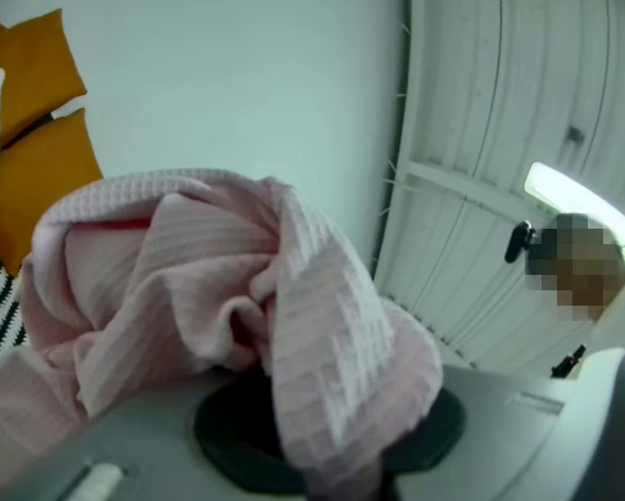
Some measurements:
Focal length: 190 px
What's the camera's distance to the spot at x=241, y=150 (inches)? Around 41.1 inches.
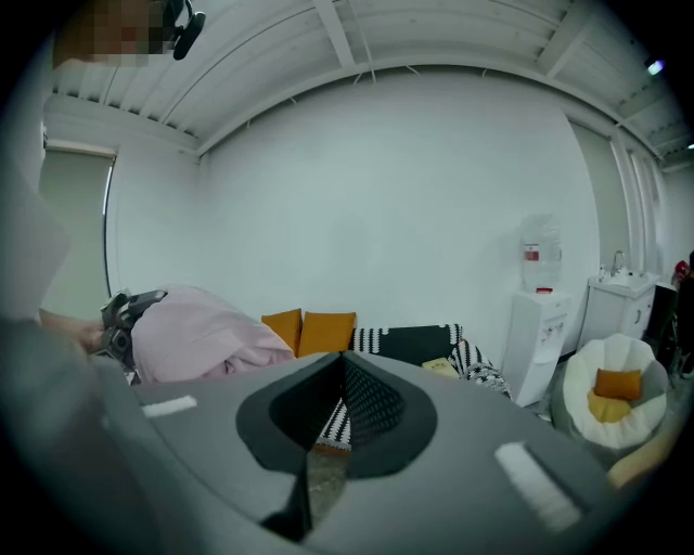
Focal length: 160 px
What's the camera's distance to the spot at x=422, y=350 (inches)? Around 43.2 inches.
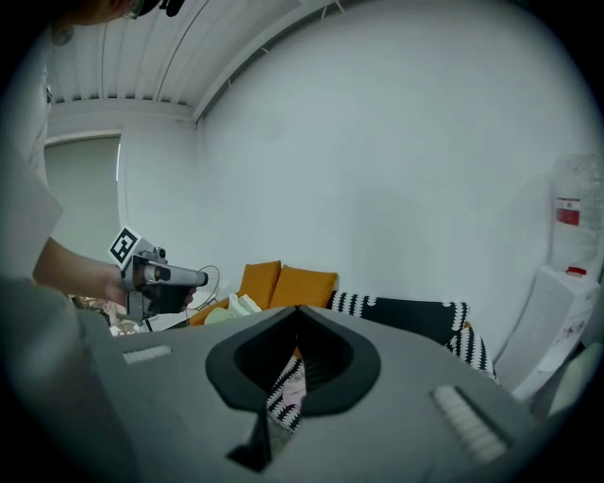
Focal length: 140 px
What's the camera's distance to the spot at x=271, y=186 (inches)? Around 44.6 inches.
